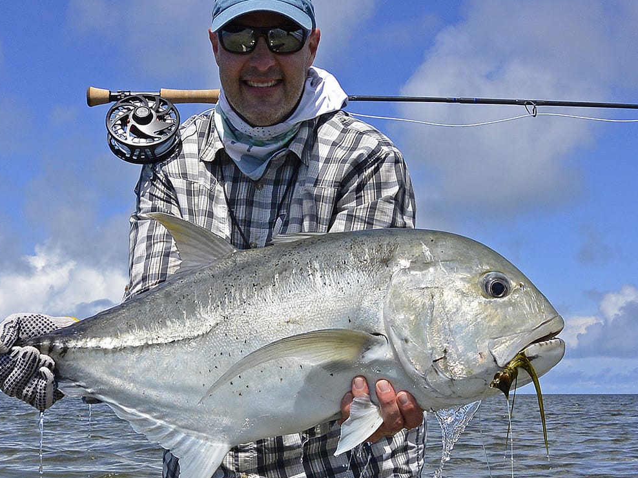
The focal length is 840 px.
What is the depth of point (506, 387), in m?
2.56
